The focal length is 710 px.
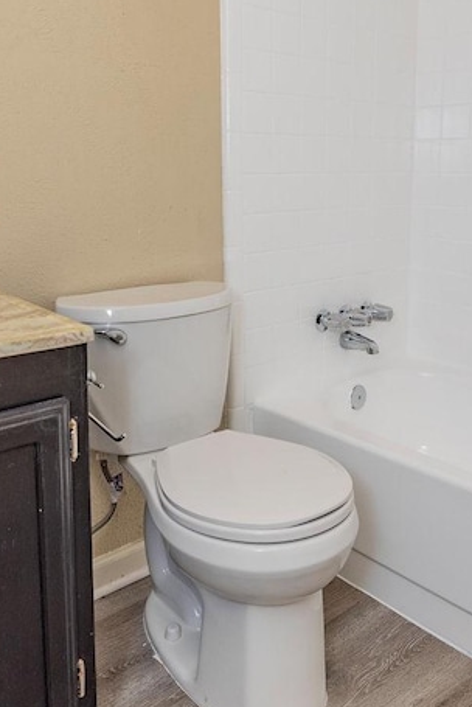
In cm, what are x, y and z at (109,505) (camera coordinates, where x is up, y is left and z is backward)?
(-39, 32, -192)

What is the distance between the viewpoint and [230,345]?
1.90 meters

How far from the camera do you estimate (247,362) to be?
2119 millimetres

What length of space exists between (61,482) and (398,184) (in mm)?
1676

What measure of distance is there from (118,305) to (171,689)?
835 millimetres

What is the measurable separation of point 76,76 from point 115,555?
1.23 meters

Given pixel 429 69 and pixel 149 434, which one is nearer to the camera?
pixel 149 434

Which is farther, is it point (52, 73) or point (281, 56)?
point (281, 56)

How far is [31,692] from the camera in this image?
4.19 ft

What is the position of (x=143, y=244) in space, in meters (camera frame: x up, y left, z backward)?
(0.29, 0.24, -1.83)

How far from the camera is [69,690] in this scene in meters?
1.33

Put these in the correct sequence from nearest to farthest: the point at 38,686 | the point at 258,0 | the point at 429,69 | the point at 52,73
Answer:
the point at 38,686
the point at 52,73
the point at 258,0
the point at 429,69

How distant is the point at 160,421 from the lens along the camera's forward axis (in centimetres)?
169

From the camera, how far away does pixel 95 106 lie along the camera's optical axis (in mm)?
1660

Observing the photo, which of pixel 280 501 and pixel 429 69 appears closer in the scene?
pixel 280 501

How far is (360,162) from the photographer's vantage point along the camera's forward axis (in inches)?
89.4

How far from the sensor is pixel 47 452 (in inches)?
46.9

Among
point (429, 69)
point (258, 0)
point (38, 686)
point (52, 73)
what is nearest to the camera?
point (38, 686)

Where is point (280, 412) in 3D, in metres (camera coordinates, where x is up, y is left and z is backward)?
(-0.16, -0.13, -2.05)

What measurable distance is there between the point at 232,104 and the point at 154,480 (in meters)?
1.03

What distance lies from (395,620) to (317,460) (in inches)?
21.1

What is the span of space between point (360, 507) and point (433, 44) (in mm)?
1555

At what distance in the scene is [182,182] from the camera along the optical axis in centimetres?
186
